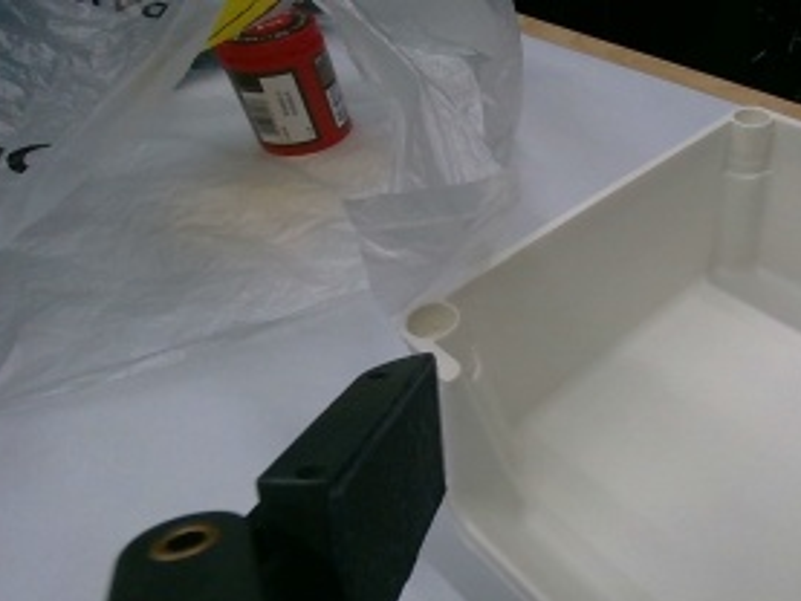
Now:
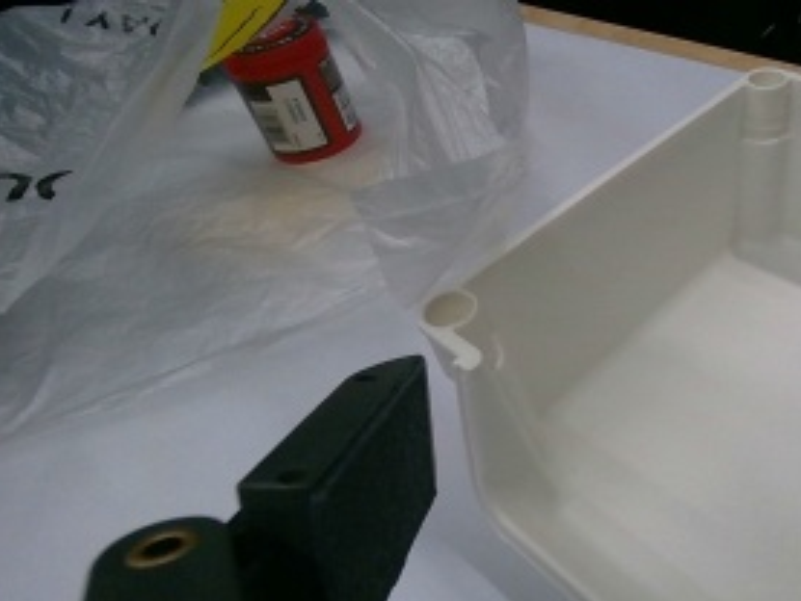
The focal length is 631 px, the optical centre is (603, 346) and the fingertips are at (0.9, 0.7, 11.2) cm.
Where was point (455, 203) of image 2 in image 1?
[446, 222]
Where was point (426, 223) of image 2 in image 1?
[417, 238]
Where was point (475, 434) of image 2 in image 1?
[449, 443]
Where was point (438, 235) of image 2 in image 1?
[427, 250]
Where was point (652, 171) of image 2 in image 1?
[636, 198]
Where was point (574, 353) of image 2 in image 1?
[549, 368]
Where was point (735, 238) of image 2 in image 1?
[712, 265]
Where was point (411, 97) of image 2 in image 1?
[411, 116]
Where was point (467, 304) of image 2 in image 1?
[449, 316]
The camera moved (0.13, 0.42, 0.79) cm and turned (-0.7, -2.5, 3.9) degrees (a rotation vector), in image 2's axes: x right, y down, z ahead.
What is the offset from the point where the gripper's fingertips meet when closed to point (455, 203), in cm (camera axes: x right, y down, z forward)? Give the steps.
Same point in image 1: (446, 222)
Lens distortion: small
With the camera's turn undone = (446, 222) rotated by (0.7, 2.5, -3.9) degrees = (466, 225)
Parallax in y = 225 - 203 = 22 px
Pixels from centre = 225 - 346 = -121 px
Depth = (focal length × move down - pixels from centre × move ahead) / parallax = (631 × 0.42 - (-121) × 0.79) / 22 = (265.02 - (-95.59)) / 22 = 360.61 / 22 = 16.4 cm
Right of the camera = (x - centre x) × depth / focal length = (455 - 603) × 16.4 / 631 = -3.8 cm
Down from the camera = (y - centre y) × depth / focal length = (203 - 346) × 16.4 / 631 = -3.7 cm
Offset = (right, down, depth) - fingertips = (-3.8, -3.7, 16.4) - (0.9, 0.7, 11.2) = (-4.7, -4.4, 5.2) cm
Between the fingers? no
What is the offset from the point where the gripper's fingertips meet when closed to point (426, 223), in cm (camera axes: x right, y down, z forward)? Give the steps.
Same point in image 1: (417, 238)
Lens distortion: small
With the camera's turn undone = (417, 238) rotated by (0.7, 2.5, -3.9) degrees = (439, 243)
Parallax in y = 243 - 223 = 20 px
Pixels from centre = 243 - 346 = -103 px
Depth = (focal length × move down - pixels from centre × move ahead) / parallax = (631 × 0.42 - (-103) × 0.79) / 20 = (265.02 - (-81.37)) / 20 = 346.39 / 20 = 17.3 cm
Right of the camera = (x - centre x) × depth / focal length = (426 - 603) × 17.3 / 631 = -4.9 cm
Down from the camera = (y - centre y) × depth / focal length = (223 - 346) × 17.3 / 631 = -3.4 cm
Offset = (right, down, depth) - fingertips = (-4.9, -3.4, 17.3) - (0.9, 0.7, 11.2) = (-5.8, -4.1, 6.1) cm
Between the fingers? no
